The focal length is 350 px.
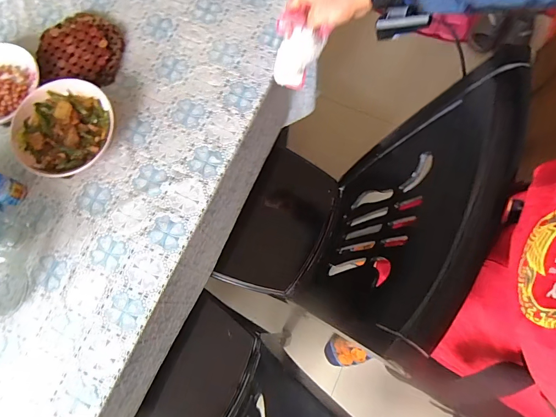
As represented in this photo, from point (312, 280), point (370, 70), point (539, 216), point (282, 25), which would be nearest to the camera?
point (539, 216)

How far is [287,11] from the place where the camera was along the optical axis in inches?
20.60

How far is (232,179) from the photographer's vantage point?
70.9 cm

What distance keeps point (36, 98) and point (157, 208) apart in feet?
1.03

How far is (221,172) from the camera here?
0.65 meters

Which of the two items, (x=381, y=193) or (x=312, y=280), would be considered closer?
(x=381, y=193)

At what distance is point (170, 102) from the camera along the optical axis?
2.250 feet

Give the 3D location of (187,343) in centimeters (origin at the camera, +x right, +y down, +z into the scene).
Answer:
(-22.8, 33.9, 85.7)

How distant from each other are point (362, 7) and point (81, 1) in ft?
2.01

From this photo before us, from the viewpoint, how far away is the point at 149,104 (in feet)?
2.25

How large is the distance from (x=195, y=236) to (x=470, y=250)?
440mm

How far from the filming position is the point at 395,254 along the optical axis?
0.55 m

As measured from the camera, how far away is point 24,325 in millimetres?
565

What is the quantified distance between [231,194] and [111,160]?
0.816 feet

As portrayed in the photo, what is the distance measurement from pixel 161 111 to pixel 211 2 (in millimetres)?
266

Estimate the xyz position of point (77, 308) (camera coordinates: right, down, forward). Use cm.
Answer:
(-34.7, 17.3, 57.7)

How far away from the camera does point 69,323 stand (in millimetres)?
569

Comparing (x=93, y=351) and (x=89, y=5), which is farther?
(x=89, y=5)

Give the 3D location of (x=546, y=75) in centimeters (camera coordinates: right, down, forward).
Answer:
(84.6, -42.0, 117.4)

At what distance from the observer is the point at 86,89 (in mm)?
645

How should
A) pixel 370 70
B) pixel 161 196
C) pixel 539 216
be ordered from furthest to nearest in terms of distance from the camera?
pixel 370 70 > pixel 161 196 > pixel 539 216

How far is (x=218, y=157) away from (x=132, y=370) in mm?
423

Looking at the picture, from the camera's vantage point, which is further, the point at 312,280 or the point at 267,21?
the point at 312,280
